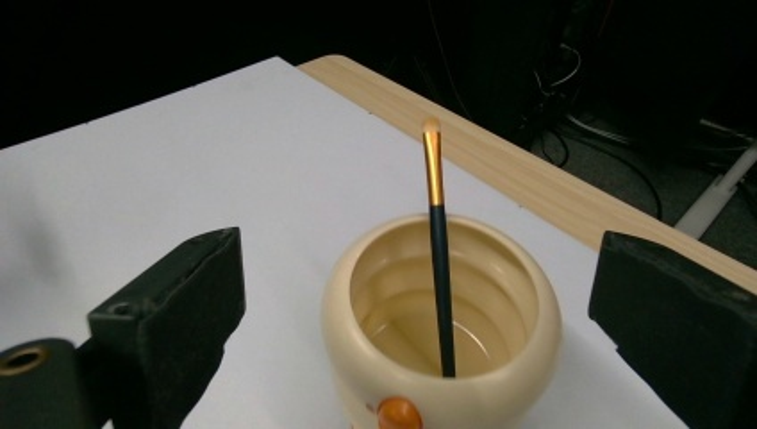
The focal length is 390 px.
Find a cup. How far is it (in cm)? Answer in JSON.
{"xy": [395, 392], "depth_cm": 13.8}
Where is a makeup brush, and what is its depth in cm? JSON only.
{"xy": [432, 134], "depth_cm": 17.7}
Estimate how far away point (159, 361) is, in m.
0.060
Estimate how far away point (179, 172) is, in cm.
37.3
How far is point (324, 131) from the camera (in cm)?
41.3
